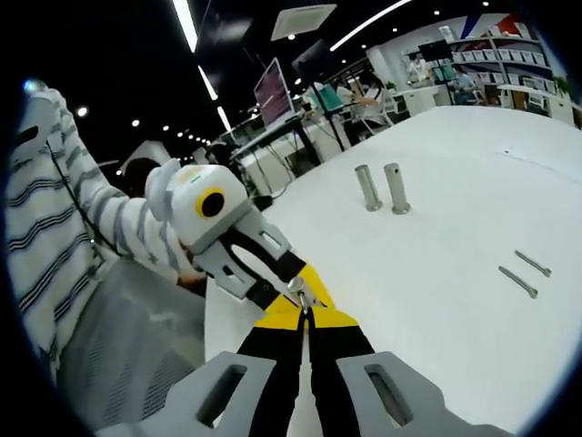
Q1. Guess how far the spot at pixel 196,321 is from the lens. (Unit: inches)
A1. 9.1 in

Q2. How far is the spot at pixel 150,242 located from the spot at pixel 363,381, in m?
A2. 0.270 m

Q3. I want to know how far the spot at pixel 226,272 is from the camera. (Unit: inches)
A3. 6.2 in

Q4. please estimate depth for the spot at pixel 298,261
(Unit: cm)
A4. 16.5 cm

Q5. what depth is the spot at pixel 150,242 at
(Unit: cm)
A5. 19.9 cm

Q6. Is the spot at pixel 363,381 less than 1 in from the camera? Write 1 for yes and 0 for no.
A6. 0

